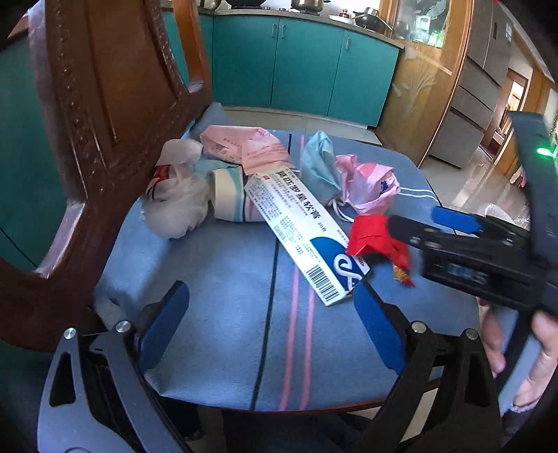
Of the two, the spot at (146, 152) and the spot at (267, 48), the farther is the spot at (267, 48).
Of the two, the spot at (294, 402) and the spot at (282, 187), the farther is the spot at (282, 187).
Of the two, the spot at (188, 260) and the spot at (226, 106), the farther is the spot at (226, 106).
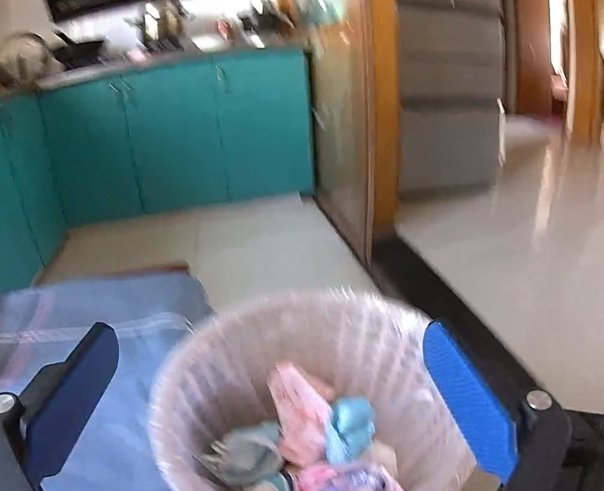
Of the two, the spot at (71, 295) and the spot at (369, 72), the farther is the spot at (369, 72).
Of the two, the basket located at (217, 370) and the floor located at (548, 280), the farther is the floor.
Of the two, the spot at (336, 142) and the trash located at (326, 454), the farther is the spot at (336, 142).
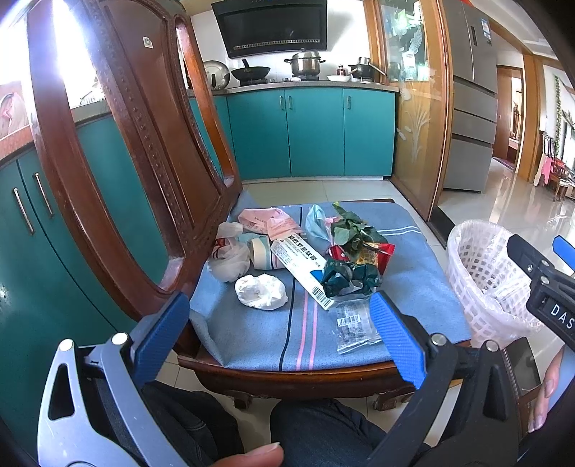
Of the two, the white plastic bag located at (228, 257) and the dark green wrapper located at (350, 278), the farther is the white plastic bag.
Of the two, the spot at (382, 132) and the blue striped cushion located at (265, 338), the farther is the spot at (382, 132).
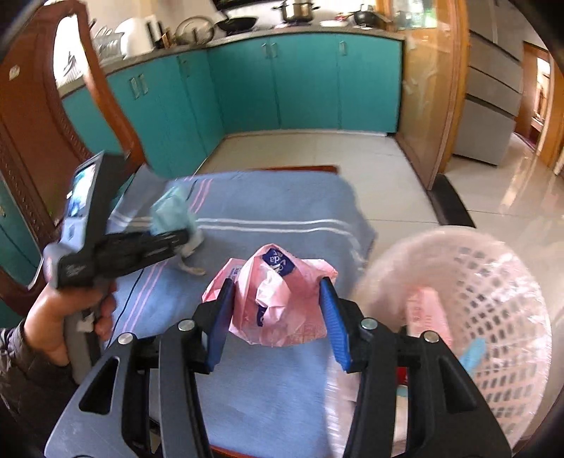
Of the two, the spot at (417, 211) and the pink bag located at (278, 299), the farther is the spot at (417, 211).
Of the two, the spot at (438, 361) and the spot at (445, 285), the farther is the spot at (445, 285).
